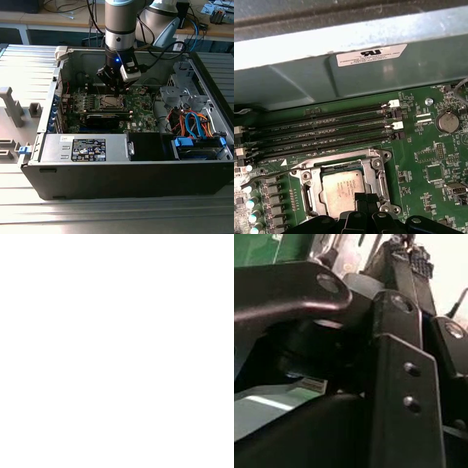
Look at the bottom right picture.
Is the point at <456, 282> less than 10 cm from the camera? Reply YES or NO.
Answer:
NO
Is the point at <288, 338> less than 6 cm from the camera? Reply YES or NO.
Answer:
NO
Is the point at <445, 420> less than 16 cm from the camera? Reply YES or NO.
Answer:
YES
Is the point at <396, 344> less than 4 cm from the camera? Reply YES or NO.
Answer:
NO
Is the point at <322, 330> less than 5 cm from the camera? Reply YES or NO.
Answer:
NO
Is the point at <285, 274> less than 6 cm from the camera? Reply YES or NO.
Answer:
NO
